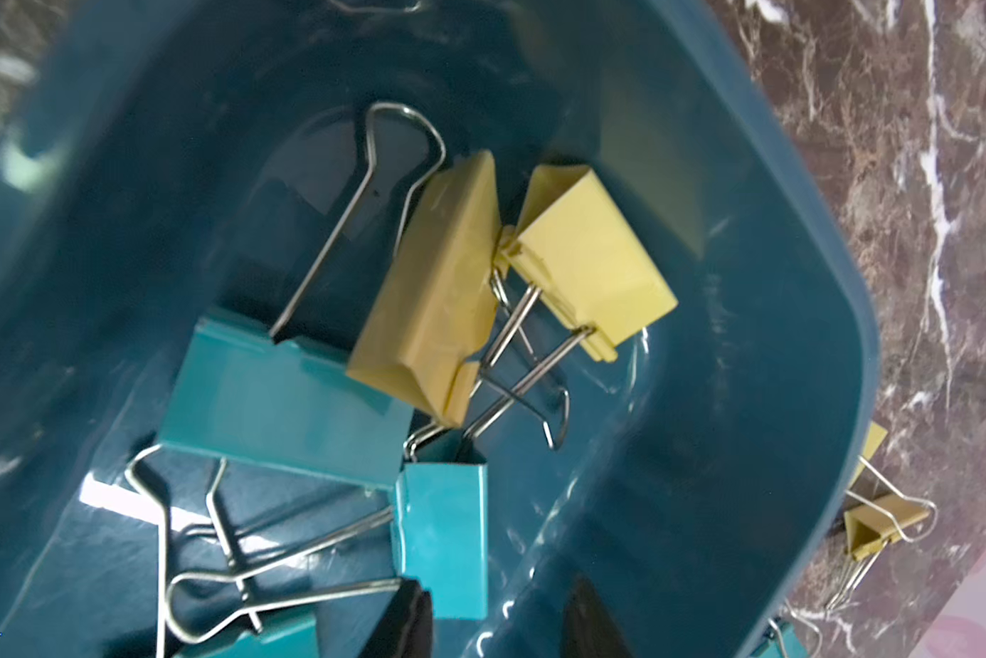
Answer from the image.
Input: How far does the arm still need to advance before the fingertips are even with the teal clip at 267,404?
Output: It's 2.1 centimetres.
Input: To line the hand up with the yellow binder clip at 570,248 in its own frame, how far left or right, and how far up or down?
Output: To center the yellow binder clip at 570,248 on the tool axis, the gripper moves 1.8 centimetres right and 5.4 centimetres up.
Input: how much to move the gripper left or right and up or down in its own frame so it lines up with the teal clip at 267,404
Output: Aligning the claw with the teal clip at 267,404 in the gripper's own frame takes 4.8 centimetres left and 3.1 centimetres up.
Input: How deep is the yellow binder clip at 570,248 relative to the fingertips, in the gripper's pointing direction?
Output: About 4.7 centimetres.
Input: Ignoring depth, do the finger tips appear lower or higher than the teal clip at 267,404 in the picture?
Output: The finger tips are lower in the picture.
